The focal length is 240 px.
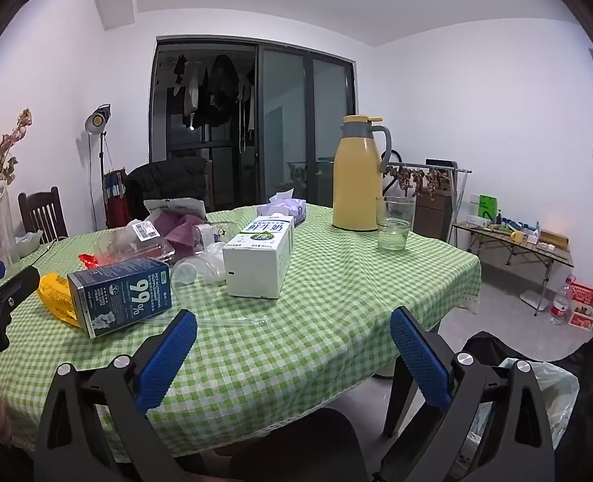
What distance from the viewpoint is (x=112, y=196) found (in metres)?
1.408

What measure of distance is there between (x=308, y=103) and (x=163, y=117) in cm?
230.3

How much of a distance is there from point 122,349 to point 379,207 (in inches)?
19.13

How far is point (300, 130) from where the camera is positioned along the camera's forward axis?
7.903 feet

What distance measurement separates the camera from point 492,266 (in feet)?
6.201

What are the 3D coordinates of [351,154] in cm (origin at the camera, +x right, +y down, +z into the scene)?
(14.0, -21.9, 57.4)

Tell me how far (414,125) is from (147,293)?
2.941m

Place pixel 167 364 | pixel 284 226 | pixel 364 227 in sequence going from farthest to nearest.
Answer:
1. pixel 364 227
2. pixel 284 226
3. pixel 167 364

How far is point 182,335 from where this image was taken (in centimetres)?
9.7

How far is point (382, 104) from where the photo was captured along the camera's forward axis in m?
2.623

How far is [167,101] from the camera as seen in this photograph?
2.879 metres

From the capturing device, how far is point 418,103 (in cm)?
216.8

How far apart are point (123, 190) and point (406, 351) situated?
1.997 metres

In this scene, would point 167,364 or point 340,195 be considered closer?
point 167,364

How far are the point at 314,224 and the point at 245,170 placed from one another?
10.260ft

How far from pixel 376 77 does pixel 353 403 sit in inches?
136.23

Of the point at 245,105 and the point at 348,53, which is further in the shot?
the point at 245,105

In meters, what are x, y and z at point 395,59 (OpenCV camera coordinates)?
(1.252, -2.296, 2.205)

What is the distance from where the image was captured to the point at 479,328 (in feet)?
3.746

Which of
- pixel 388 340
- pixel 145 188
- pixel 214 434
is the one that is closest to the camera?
pixel 214 434

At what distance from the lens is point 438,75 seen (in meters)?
1.809

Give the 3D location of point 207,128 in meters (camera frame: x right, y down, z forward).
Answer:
(-1.421, -1.793, 3.366)

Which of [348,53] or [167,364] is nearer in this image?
[167,364]
